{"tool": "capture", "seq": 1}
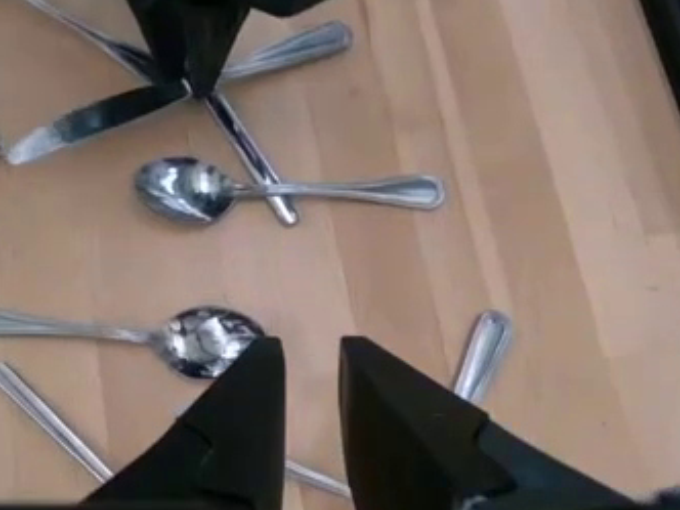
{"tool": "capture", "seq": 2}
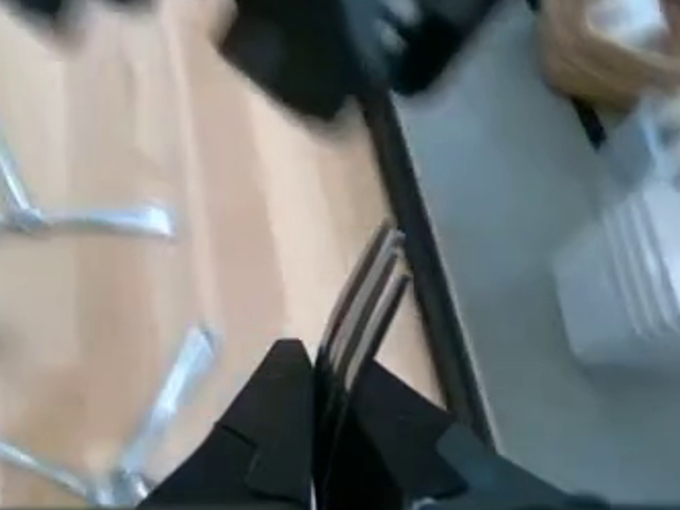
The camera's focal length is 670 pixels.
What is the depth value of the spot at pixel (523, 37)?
214 cm.

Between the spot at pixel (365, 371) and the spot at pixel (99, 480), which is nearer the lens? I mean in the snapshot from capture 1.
The spot at pixel (365, 371).

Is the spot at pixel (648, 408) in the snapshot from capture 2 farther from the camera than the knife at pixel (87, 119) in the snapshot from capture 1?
Yes.

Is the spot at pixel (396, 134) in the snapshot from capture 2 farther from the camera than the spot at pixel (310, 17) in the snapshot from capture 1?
Yes.

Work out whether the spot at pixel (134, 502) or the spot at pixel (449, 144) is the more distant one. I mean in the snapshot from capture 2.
The spot at pixel (449, 144).

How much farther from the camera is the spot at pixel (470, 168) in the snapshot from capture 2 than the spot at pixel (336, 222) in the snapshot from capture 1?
143 cm.

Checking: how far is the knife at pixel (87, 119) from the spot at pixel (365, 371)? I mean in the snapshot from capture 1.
33 cm.

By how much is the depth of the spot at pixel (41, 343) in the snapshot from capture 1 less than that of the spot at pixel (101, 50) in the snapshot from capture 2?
17 cm.

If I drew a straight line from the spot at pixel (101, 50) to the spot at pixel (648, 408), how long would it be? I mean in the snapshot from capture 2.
157 cm.

